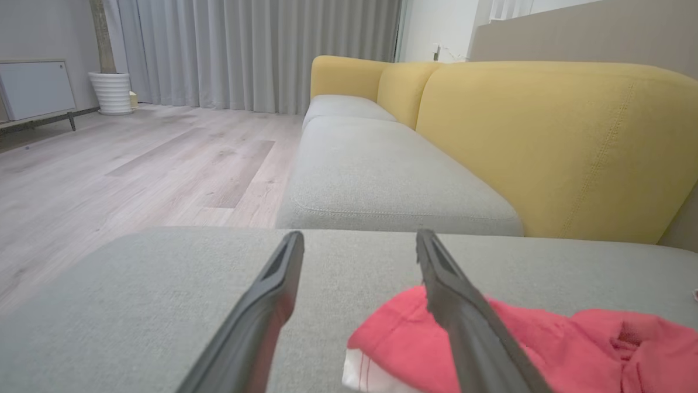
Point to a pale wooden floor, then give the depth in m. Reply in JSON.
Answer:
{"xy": [129, 166], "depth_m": 1.611}

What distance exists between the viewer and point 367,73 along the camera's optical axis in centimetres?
270.2

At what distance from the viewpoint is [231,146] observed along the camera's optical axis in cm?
215.1

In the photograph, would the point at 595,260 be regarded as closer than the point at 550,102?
Yes

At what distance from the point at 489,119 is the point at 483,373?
100.1 centimetres

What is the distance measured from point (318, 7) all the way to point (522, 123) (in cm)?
326.6

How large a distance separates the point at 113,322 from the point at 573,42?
1.420 meters

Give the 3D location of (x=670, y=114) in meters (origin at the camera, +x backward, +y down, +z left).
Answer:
(-0.504, -0.158, -0.614)

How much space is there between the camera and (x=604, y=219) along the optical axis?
23.10 inches

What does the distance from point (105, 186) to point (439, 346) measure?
1707 mm

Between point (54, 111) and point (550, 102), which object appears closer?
point (550, 102)

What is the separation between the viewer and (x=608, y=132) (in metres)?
0.537

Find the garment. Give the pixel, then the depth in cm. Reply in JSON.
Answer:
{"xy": [597, 347], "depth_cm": 18.9}

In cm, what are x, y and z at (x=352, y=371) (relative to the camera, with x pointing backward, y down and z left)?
(-19.8, 12.7, -0.2)

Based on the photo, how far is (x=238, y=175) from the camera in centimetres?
164.2

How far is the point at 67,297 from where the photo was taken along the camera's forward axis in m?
0.282

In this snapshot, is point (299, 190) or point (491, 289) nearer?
point (491, 289)

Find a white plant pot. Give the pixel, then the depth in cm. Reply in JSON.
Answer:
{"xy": [111, 92], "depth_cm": 271.5}

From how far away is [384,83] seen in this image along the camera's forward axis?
2.496 meters

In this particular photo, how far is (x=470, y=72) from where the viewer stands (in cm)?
111.2
